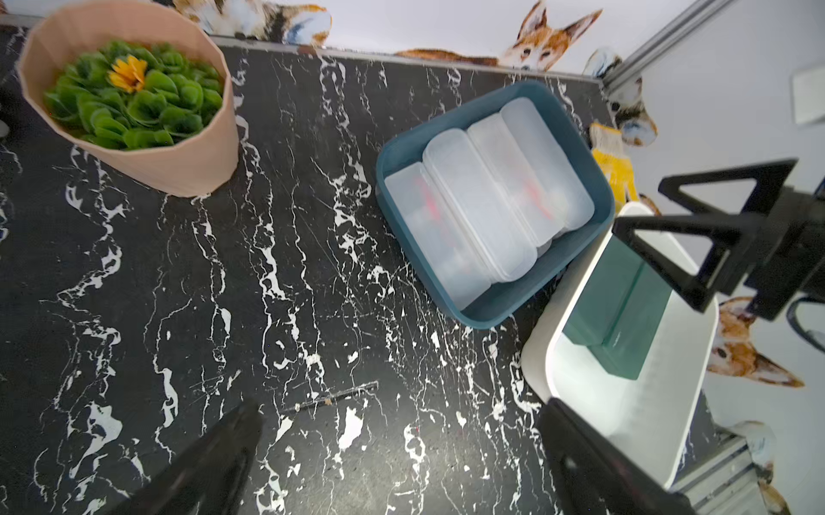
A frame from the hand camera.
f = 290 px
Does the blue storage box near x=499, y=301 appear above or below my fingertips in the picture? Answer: above
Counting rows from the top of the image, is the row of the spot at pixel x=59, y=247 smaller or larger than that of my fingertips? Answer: smaller
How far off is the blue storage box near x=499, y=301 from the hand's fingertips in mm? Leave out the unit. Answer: 312
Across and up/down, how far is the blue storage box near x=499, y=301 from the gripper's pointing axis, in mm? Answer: right: 127 / down: 139
